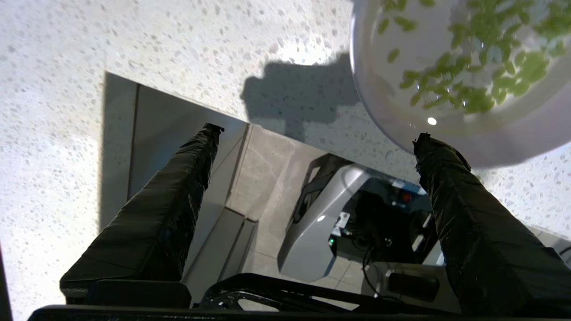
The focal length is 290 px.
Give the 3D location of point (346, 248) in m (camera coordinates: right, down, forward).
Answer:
(0.238, 0.335, 1.144)

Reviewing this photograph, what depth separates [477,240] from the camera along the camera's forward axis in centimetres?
8.3

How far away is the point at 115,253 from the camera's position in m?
0.071

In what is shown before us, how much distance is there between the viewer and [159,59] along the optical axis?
0.196 meters

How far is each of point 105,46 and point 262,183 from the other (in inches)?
45.46

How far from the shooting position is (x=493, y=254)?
2.99 inches

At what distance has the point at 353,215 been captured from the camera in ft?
3.462

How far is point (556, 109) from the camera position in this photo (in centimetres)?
16.3

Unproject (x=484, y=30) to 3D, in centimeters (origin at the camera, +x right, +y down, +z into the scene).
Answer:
(10.9, -7.3, 15.7)

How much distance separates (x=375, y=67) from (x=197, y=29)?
11.4 cm

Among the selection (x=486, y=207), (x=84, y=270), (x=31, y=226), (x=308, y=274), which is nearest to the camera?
(x=84, y=270)

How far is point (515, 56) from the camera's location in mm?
159

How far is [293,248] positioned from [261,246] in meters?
0.403

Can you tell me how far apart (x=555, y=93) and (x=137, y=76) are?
0.860 feet

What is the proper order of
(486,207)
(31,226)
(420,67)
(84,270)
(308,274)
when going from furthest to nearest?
(308,274) → (31,226) → (420,67) → (486,207) → (84,270)

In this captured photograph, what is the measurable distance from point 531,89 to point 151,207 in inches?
8.09

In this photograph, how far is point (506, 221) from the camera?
0.085m

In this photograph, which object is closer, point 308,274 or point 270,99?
point 270,99

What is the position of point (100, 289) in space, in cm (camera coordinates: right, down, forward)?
(-4.0, 2.7, 6.2)

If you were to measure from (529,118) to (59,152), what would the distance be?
1.101 feet

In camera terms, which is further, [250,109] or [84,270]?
[250,109]

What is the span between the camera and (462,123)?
17.9 centimetres

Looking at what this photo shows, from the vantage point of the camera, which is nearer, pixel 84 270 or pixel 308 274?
pixel 84 270
